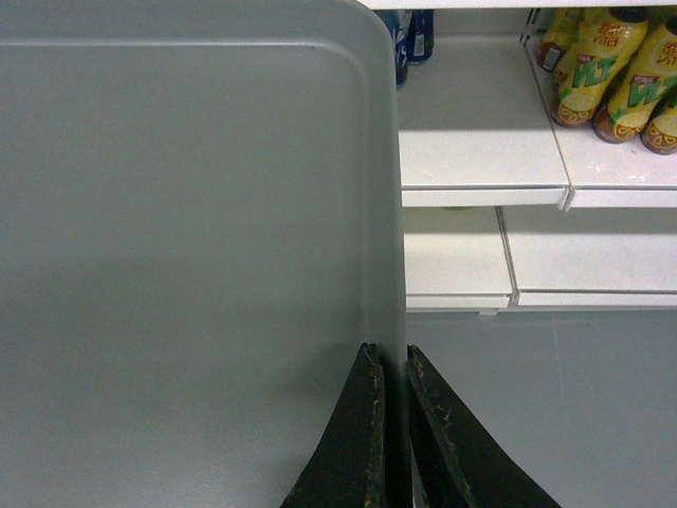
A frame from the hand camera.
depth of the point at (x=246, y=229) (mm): 123
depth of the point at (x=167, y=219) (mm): 124
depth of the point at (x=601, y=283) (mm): 824
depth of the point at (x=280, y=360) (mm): 106
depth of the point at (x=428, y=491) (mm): 73
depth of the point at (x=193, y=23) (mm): 152
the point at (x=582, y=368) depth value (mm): 907
